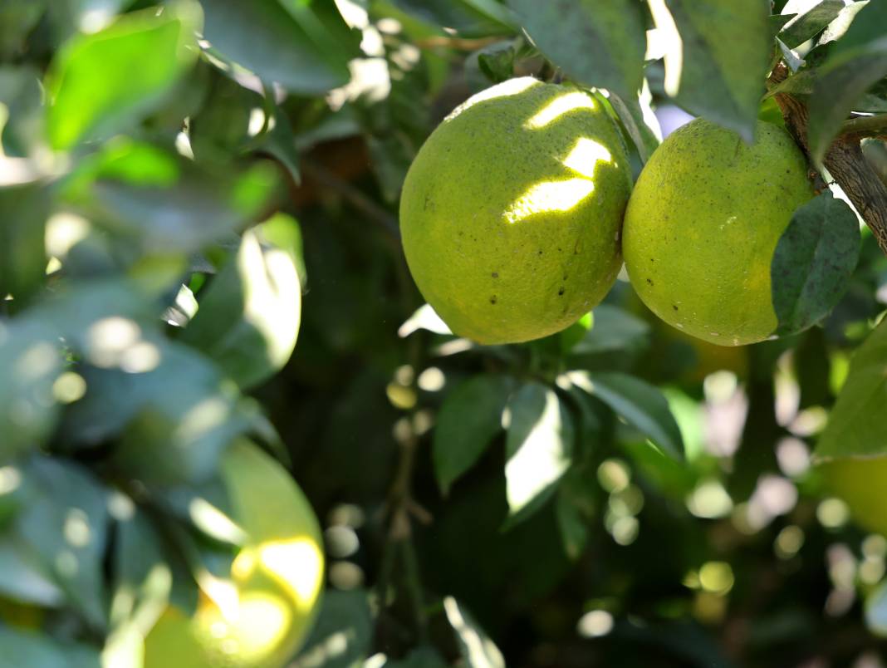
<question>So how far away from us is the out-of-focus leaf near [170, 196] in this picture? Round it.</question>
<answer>Roughly 46cm from the viewpoint.</answer>
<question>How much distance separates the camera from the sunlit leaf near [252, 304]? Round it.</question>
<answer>Roughly 56cm from the viewpoint.</answer>
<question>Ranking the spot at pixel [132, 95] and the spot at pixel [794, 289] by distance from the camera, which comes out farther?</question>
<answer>The more distant is the spot at pixel [794, 289].</answer>
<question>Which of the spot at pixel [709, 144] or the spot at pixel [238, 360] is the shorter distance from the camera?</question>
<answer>the spot at pixel [238, 360]</answer>
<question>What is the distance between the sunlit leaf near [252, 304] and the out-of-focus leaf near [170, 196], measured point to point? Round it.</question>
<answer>~11cm</answer>
